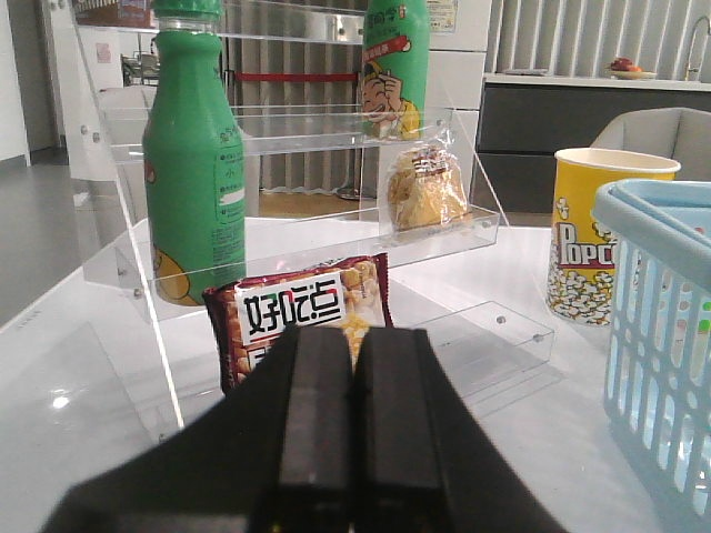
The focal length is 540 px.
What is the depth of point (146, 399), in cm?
45.1
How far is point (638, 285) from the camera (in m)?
0.367
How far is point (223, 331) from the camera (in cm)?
34.9
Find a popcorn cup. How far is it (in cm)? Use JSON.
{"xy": [600, 238], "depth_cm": 57.0}
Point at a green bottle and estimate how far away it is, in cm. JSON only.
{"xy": [196, 167], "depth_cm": 35.2}
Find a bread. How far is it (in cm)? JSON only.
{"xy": [424, 189], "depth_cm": 50.7}
